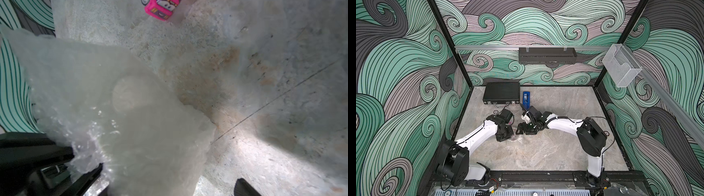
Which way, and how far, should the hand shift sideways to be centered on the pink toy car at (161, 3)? Left 1.4 centimeters.
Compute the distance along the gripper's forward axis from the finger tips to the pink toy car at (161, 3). 8.4 centimeters.
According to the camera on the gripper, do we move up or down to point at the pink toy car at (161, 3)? Up.
